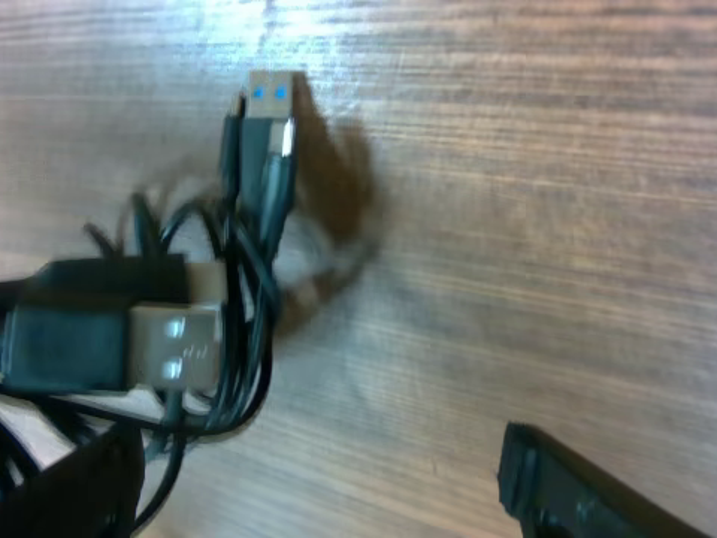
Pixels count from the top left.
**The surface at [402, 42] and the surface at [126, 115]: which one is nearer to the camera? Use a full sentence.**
Looking at the surface at [402, 42] and the surface at [126, 115], the camera sits closer to the surface at [402, 42].

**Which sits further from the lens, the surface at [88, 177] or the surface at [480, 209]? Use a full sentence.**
Comparing how far the surface at [480, 209] and the surface at [88, 177] are from the camera, the farther is the surface at [88, 177].

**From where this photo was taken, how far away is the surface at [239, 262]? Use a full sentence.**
The camera is separated from the surface at [239, 262] by 12.7 centimeters.

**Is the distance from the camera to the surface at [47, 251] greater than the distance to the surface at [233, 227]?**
yes

